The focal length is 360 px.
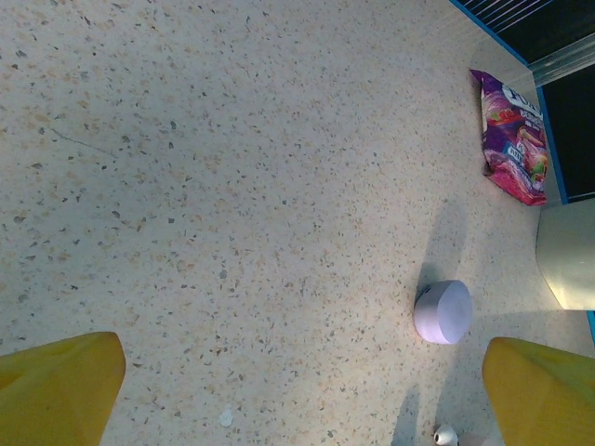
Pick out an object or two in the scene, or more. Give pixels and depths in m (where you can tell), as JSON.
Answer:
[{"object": "white earbud", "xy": [444, 434]}, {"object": "paler round case", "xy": [442, 311], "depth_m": 0.274}]

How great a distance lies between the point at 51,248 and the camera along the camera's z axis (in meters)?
0.148

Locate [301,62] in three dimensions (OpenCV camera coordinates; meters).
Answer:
(0.003, -0.118, 0.267)

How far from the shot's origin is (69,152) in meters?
0.159

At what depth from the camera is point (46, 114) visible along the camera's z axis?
0.513 feet

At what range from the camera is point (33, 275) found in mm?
143

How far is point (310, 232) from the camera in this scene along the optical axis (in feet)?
0.784

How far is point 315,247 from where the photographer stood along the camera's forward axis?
23.9cm

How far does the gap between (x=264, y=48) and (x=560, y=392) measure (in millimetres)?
245

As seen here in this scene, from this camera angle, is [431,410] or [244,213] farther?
[431,410]

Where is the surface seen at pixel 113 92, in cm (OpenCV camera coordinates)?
(-9.0, -6.4, 17.7)

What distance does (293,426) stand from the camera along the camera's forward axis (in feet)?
0.664

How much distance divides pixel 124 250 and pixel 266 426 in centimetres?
11.8

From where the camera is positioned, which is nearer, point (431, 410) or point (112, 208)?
point (112, 208)

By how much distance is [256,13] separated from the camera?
0.814ft

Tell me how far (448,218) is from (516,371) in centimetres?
29.8

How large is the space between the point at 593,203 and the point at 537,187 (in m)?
0.091

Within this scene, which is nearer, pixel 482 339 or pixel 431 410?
pixel 431 410
